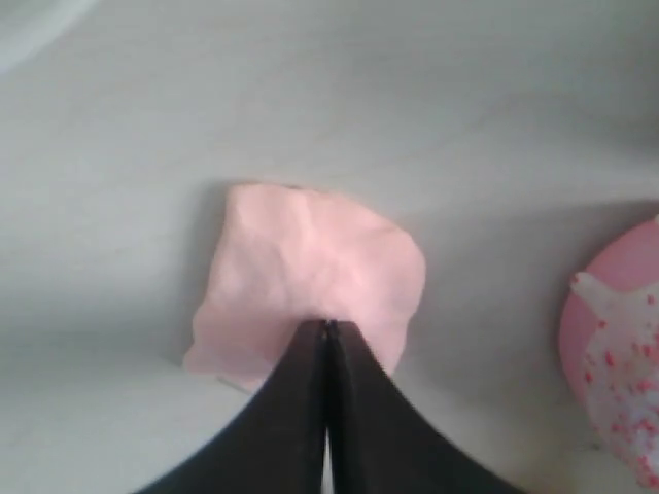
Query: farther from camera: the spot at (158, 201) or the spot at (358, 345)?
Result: The spot at (158, 201).
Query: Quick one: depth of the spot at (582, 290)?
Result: Roughly 12.5 centimeters.
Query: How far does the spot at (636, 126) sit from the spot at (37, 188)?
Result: Roughly 14.7 centimeters.
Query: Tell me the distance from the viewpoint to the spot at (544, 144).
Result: Roughly 12.4 centimeters.
